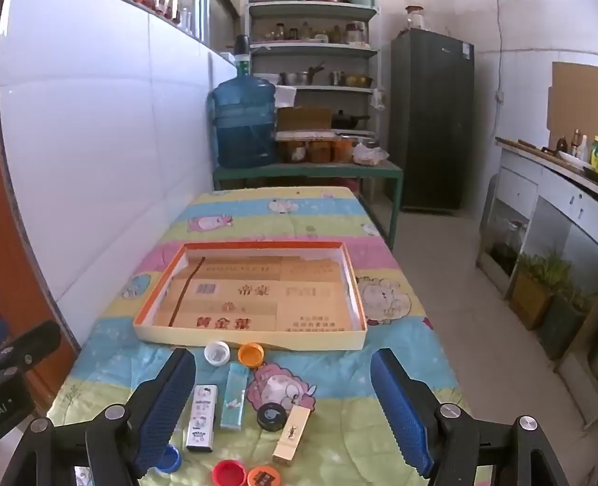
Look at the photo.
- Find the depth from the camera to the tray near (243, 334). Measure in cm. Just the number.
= 32.6
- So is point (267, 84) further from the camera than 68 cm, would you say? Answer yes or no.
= yes
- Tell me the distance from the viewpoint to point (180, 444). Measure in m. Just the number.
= 0.216
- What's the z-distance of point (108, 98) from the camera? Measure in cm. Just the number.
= 39.8
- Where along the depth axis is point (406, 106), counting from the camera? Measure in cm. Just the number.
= 188.3
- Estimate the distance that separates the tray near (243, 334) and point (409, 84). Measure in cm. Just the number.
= 210.9
